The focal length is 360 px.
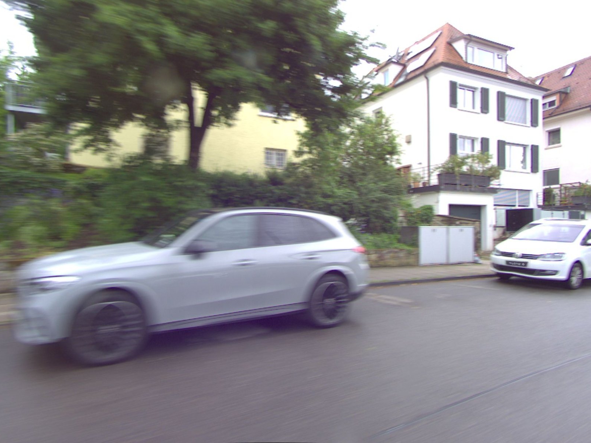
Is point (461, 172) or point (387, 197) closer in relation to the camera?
point (387, 197)

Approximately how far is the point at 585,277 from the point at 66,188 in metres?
13.6

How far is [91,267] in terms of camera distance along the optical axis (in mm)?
3521

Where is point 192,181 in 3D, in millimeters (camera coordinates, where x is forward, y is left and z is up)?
(8619, 2470, 924)

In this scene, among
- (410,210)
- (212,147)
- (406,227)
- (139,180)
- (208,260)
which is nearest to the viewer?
(208,260)

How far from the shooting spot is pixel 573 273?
9.23m

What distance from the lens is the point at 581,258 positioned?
9387 mm

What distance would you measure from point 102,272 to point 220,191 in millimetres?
7924

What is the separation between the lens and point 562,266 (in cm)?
897

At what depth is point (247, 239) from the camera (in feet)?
15.0

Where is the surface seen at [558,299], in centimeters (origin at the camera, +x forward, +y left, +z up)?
(714, -496, -142)

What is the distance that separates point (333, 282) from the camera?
17.4 ft

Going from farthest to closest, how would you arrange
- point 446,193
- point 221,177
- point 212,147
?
point 446,193, point 212,147, point 221,177

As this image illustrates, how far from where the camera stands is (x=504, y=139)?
78.5 ft

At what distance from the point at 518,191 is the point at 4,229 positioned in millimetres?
26852

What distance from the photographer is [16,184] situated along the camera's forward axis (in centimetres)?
877

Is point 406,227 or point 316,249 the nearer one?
point 316,249

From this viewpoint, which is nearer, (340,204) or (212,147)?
(340,204)

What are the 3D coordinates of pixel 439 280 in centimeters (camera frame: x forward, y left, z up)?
(891, -343, -137)

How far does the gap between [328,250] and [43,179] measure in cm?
808

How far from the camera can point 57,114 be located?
7.91 m

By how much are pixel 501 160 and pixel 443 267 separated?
15.9 meters

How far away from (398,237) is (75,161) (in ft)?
35.5
